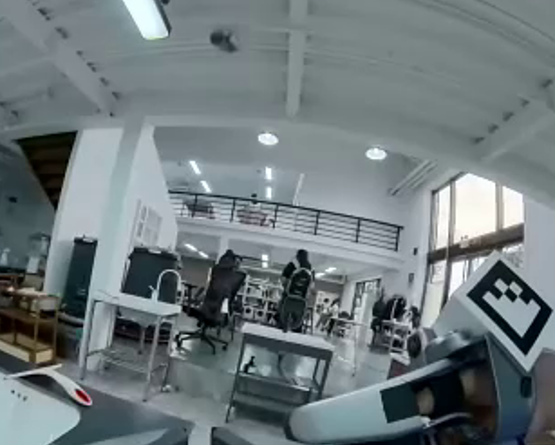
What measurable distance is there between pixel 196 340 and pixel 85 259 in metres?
1.707

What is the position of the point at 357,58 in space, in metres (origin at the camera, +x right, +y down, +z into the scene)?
(0.648, -1.262, 2.132)

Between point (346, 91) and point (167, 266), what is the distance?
2.328m

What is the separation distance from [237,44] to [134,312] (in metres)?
2.133

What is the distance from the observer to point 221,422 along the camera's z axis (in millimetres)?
1760

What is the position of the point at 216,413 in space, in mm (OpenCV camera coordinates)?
(-443, 1580, 1887)

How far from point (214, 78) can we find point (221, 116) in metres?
0.355

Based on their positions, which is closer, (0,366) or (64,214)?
(0,366)

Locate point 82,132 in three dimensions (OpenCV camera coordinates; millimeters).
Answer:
(-2218, -1210, 2784)

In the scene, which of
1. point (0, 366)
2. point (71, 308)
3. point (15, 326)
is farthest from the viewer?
point (71, 308)

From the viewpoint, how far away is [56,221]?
249.4 centimetres

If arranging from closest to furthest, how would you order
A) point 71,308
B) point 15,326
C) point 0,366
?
1. point 0,366
2. point 15,326
3. point 71,308

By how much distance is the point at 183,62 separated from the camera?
2273mm

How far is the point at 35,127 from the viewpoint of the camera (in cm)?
262.7

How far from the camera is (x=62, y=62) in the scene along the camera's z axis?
73.20 inches

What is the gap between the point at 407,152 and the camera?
108.72 inches

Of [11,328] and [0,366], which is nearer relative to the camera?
[0,366]

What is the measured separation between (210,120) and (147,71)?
2.492ft

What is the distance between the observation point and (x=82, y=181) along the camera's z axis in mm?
2783

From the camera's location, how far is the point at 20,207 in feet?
12.120

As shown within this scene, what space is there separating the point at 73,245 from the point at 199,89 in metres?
2.231

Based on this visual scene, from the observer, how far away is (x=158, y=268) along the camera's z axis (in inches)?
100.08

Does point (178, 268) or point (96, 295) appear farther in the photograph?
point (178, 268)
